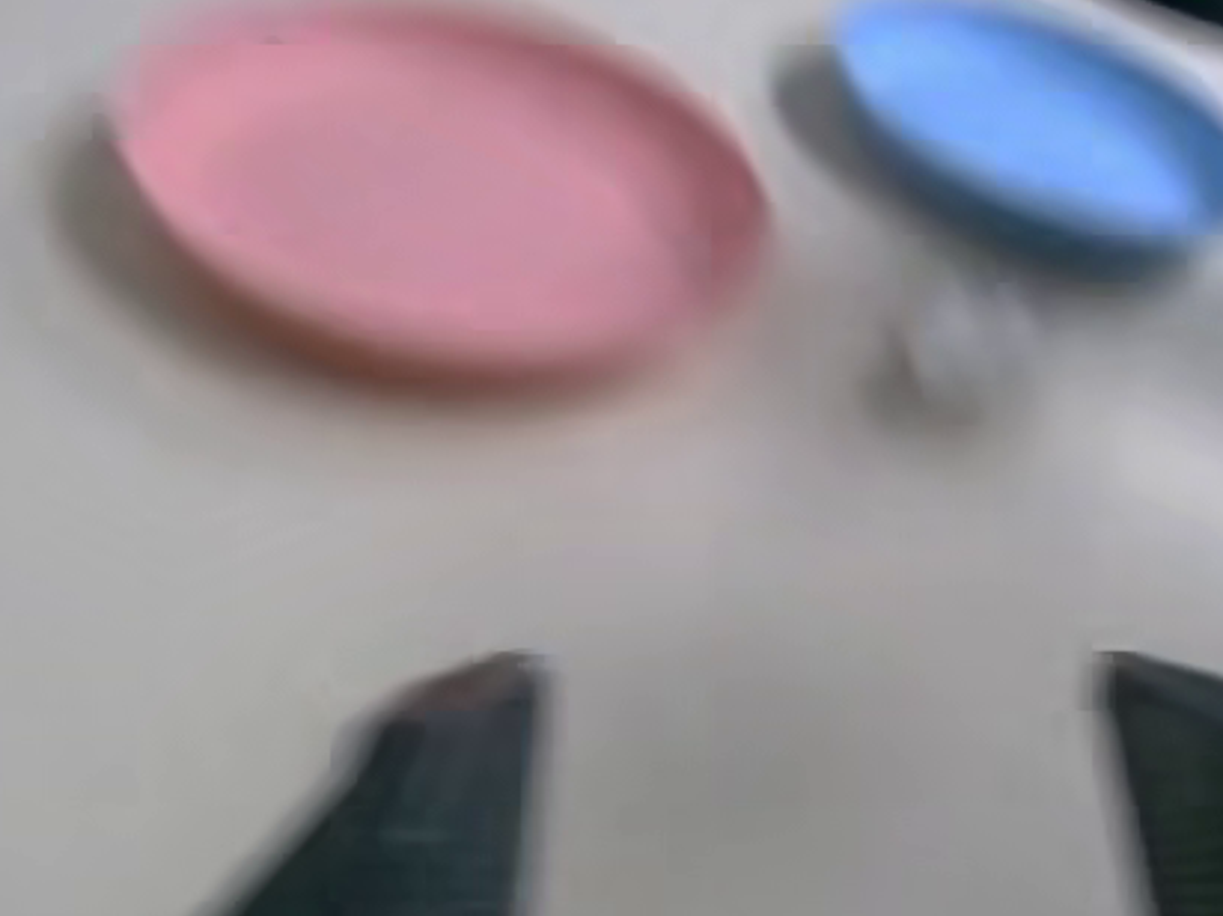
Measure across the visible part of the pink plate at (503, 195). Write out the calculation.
Actual span ≈ 18.6 cm
Edge pixels: (124, 150), (765, 227)
Apparent span = √((765 − 124)² + (227 − 150)²) = 646 px
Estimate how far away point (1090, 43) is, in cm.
56.9
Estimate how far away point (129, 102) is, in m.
0.326
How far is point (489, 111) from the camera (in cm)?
40.6
